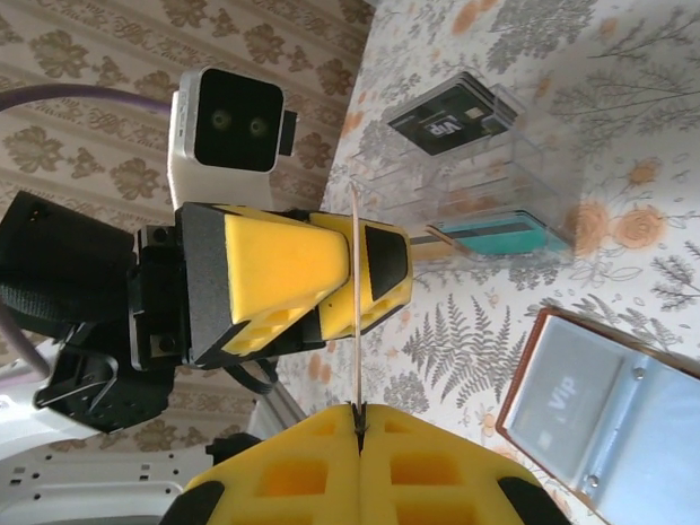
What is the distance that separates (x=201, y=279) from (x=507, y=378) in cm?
27.8

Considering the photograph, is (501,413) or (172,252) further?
(501,413)

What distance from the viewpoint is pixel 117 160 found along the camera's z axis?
68.2 cm

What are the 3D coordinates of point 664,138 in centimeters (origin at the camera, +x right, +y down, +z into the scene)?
(20.5, -8.1, 28.2)

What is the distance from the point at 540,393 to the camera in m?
0.308

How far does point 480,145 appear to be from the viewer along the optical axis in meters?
0.335

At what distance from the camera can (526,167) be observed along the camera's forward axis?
376 millimetres

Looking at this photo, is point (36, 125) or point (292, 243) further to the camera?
point (36, 125)

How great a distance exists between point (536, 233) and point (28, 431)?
36.6 cm

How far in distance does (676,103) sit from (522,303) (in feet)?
0.560

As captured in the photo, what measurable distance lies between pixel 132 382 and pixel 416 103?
0.269 metres

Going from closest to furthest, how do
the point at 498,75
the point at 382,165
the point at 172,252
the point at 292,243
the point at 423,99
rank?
the point at 292,243
the point at 172,252
the point at 423,99
the point at 498,75
the point at 382,165

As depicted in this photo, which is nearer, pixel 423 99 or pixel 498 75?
pixel 423 99

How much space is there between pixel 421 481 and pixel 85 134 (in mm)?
751

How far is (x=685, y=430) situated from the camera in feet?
0.753

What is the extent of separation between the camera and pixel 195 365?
15.7cm

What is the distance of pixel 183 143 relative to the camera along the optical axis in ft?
0.610

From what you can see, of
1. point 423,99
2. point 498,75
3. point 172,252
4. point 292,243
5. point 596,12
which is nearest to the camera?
point 292,243

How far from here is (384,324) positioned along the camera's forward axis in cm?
51.5

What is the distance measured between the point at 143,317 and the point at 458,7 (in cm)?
52.9

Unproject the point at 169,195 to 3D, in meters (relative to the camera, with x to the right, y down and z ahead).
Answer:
(-0.295, -0.109, 0.722)

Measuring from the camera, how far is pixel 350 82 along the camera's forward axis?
82.8cm

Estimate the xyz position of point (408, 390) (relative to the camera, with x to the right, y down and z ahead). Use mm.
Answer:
(59, 131, 451)
